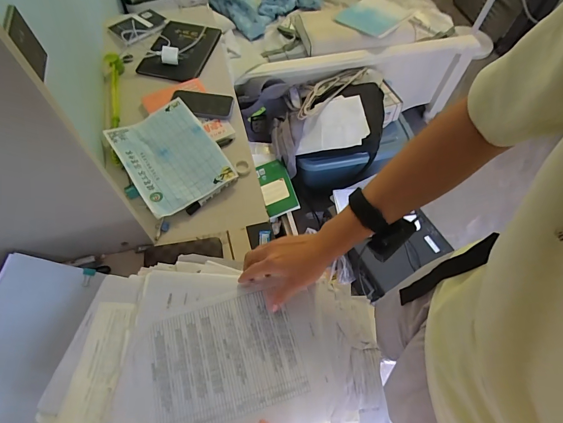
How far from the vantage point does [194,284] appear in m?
0.529

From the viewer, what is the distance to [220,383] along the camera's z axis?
455 mm

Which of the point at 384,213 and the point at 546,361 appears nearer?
the point at 546,361

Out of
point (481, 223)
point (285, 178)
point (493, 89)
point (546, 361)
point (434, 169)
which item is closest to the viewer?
point (546, 361)

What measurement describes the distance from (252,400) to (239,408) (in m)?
0.019

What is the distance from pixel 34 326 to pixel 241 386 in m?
0.373

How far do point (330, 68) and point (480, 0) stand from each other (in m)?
1.488

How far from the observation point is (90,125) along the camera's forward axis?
1029 millimetres

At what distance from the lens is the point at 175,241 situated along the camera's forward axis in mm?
689

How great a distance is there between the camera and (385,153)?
140.2 centimetres

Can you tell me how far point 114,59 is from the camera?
36.00 inches

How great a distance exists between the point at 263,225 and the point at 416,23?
4.496ft

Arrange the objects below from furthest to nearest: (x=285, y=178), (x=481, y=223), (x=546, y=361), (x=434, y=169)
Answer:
(x=481, y=223)
(x=285, y=178)
(x=434, y=169)
(x=546, y=361)

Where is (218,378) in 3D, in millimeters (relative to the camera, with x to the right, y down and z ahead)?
(-88, 232, 458)

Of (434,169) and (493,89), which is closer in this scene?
(493,89)

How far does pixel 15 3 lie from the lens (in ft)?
2.700

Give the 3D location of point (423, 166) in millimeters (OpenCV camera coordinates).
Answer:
(185, -58, 428)

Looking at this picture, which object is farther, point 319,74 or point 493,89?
point 319,74

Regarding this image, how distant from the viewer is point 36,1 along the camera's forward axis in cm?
82.5

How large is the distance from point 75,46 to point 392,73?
4.055 feet

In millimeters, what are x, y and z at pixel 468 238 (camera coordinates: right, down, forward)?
(846, 121, 1488)

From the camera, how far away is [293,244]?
18.94 inches

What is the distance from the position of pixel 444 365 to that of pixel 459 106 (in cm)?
34.1
